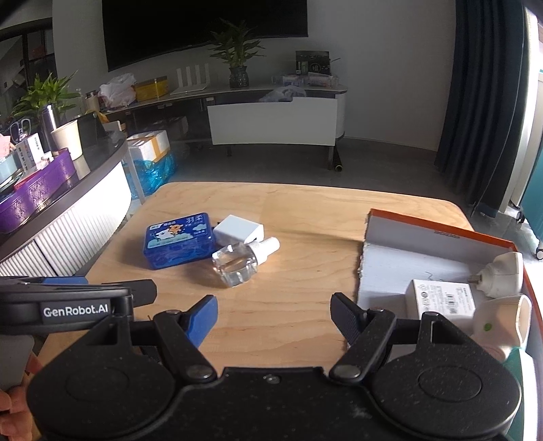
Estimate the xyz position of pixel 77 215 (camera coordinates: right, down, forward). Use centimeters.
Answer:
(-42.8, -5.2, 43.4)

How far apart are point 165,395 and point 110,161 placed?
1.882 ft

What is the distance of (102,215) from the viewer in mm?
513

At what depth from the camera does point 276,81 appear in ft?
3.470

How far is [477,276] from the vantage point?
0.211 m

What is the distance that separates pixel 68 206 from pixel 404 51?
5.041 feet

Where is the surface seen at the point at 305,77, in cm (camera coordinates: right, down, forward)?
(15.7, -78.6, 104.6)

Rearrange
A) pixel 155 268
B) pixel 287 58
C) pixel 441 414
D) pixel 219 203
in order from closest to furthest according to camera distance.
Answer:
pixel 441 414, pixel 155 268, pixel 219 203, pixel 287 58

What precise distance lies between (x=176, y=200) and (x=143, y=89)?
1.241 metres

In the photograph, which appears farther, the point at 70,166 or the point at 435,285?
the point at 70,166

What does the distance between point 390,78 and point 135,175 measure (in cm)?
131.1

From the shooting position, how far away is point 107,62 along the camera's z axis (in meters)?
1.106

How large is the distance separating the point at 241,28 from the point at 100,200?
3.333 ft

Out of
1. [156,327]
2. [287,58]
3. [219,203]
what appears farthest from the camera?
[287,58]

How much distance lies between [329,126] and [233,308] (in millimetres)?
963

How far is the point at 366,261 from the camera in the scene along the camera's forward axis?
0.268 m

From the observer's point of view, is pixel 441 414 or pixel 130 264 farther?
pixel 130 264

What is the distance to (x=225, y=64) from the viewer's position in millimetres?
1142

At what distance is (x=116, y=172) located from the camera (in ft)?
1.907

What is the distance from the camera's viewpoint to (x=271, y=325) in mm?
218

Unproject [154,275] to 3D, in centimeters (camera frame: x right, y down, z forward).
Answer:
(-13.6, 4.2, 26.8)

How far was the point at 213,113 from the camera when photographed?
38.91 inches

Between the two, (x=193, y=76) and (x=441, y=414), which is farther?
(x=193, y=76)
